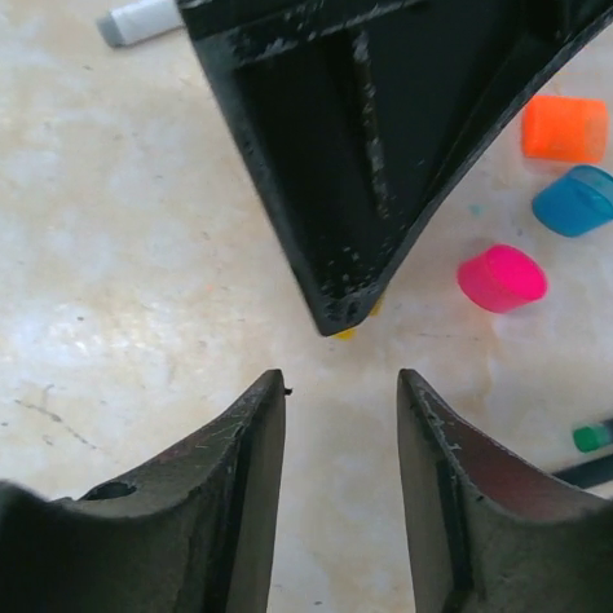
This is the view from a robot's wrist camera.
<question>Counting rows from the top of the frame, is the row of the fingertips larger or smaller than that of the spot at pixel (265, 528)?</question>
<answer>Smaller</answer>
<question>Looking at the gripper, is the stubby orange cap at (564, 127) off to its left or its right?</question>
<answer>Right</answer>
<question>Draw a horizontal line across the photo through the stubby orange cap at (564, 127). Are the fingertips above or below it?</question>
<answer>Below</answer>
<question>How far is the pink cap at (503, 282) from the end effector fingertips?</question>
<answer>7.7 cm</answer>
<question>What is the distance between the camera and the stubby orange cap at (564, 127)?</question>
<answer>22.5 cm</answer>
